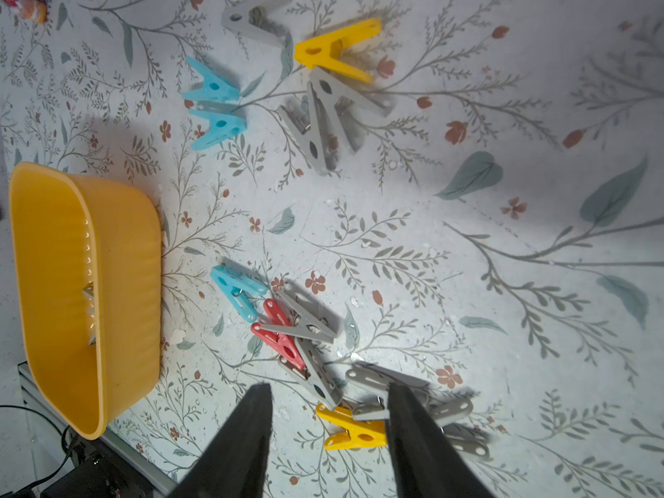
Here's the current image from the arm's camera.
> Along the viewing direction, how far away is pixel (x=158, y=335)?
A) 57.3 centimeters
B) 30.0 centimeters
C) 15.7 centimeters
B) 30.0 centimeters
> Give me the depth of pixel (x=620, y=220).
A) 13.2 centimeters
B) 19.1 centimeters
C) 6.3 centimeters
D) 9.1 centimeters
A) 13.2 centimeters
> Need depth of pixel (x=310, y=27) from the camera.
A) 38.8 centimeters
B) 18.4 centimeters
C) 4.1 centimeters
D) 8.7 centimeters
B) 18.4 centimeters
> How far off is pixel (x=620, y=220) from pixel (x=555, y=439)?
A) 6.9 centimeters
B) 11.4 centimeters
B) 11.4 centimeters
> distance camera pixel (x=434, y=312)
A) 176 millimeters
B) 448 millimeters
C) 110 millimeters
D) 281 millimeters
A) 176 millimeters
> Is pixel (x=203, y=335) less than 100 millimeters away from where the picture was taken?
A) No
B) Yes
A) No
